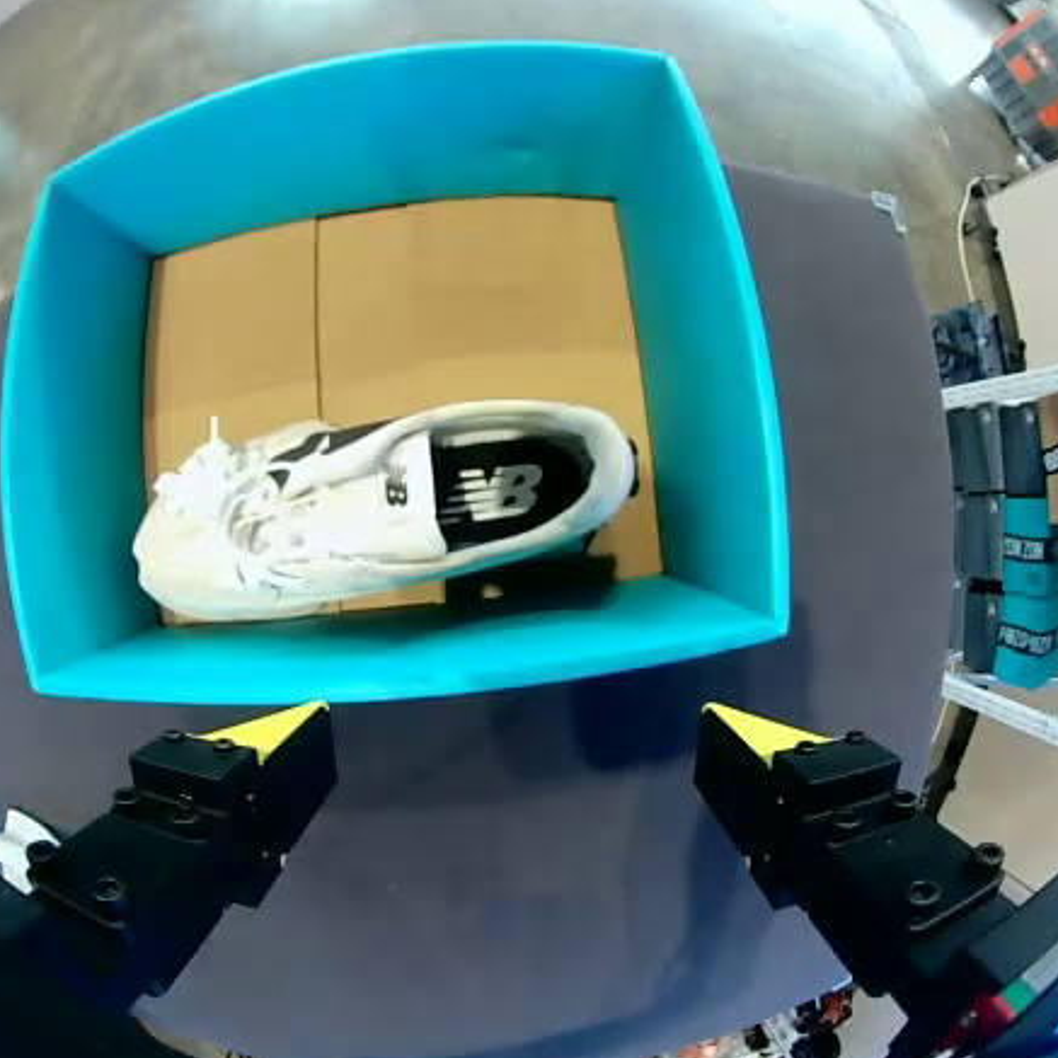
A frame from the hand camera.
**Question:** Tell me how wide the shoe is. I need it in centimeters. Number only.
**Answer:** 7.1

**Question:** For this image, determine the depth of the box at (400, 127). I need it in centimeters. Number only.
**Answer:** 21.9

